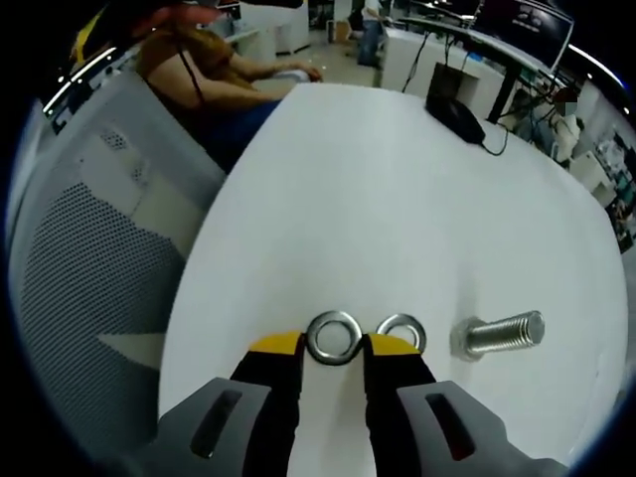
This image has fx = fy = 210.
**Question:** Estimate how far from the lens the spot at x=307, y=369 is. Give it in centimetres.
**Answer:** 11.4

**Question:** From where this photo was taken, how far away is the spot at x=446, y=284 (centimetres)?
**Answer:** 13.7

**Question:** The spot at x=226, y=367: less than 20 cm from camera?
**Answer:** Yep.

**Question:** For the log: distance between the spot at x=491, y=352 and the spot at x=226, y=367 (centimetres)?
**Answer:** 19.5

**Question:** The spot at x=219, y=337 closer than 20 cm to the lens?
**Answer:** Yep.

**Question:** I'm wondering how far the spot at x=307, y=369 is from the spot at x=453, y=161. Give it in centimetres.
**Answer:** 25.2

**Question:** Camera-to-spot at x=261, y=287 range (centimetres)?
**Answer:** 13.9

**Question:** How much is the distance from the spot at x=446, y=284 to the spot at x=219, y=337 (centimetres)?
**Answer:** 16.8

